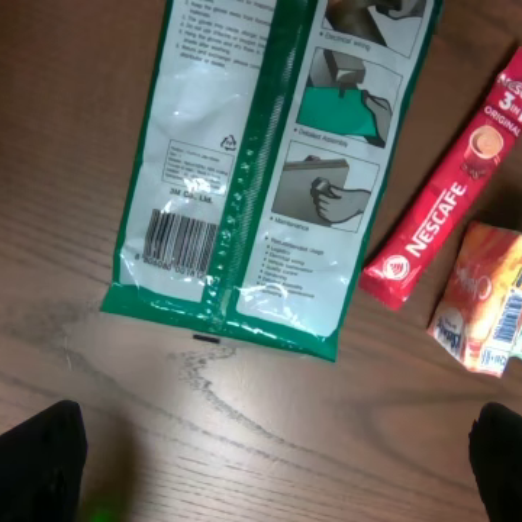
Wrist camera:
Operator: If the arm must grab whichever item is horizontally nearer the left edge of the image, which does it take, the green packet seen at 286,77 or the barcode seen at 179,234?
Robot: the barcode
Operator: Moving your eyes upward from the bottom of the picture, which do you hit first: the green packet seen at 286,77 or the barcode?
Robot: the barcode
Operator: Which way in the image would the barcode need to slide to cover the green packet seen at 286,77, left or right?
Robot: right
Operator: Using top-left origin pixel coordinates, which of the green packet seen at 286,77 or the barcode has the maximum vertical coordinate?
Robot: the barcode
